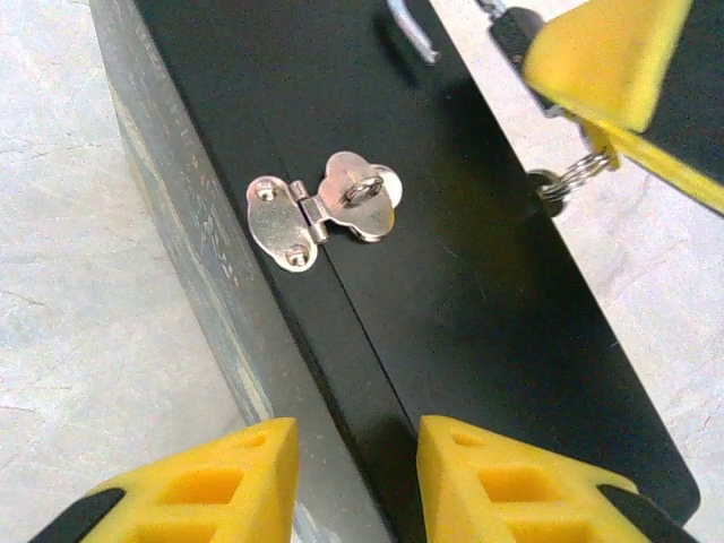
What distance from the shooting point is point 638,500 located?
59 millimetres

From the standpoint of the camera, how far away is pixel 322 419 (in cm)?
9.8

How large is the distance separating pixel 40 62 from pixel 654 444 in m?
0.35

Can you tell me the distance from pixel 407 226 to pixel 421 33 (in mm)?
58

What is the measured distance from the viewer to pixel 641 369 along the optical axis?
1.152ft

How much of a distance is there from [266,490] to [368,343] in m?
0.04

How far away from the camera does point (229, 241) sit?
11.2 cm

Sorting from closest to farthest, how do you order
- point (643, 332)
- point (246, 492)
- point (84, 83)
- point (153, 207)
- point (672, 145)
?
point (246, 492)
point (672, 145)
point (153, 207)
point (84, 83)
point (643, 332)

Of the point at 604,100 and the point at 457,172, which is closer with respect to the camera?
the point at 604,100

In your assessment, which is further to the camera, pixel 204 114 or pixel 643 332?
pixel 643 332

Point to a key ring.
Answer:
(562, 179)

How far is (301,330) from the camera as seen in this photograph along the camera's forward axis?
94mm

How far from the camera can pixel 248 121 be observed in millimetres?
104

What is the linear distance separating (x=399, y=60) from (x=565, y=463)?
0.11 metres

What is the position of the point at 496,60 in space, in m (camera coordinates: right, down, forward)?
(0.124, -0.188, 0.391)

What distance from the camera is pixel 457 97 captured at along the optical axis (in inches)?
5.07

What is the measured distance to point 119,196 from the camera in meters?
0.26

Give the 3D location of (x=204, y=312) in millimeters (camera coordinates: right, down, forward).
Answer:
(-73, 19, 215)
